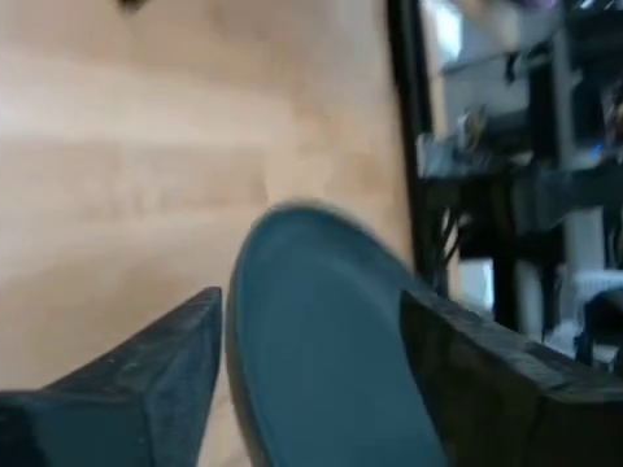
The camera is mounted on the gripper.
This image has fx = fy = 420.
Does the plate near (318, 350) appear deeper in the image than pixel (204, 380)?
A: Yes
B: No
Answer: A
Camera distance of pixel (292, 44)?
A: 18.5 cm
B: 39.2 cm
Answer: B
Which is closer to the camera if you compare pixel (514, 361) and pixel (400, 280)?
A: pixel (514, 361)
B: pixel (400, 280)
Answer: A
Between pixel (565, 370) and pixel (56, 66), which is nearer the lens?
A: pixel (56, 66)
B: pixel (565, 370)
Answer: B
